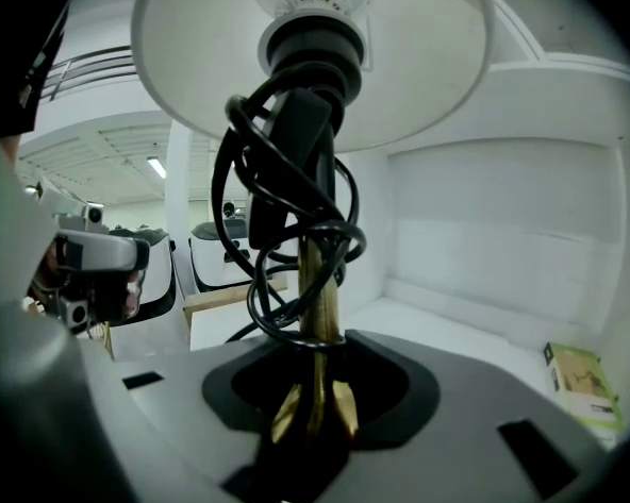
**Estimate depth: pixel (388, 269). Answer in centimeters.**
52.1

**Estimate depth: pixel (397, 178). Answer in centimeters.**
45.2

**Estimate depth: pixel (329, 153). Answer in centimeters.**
8.7

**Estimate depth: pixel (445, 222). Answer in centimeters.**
36.2

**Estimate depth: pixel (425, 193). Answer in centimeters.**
39.3

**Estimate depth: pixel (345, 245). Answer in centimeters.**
8.8

